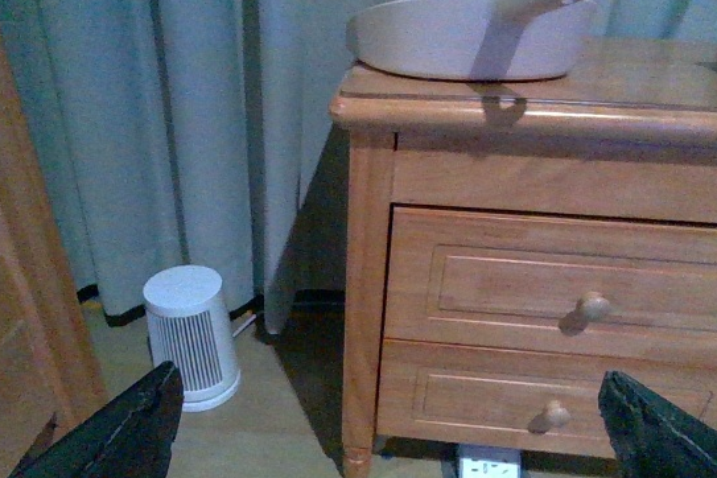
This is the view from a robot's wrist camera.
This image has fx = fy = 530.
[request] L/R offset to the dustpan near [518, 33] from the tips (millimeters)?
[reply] 127 mm right or so.
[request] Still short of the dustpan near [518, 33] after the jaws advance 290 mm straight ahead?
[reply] yes
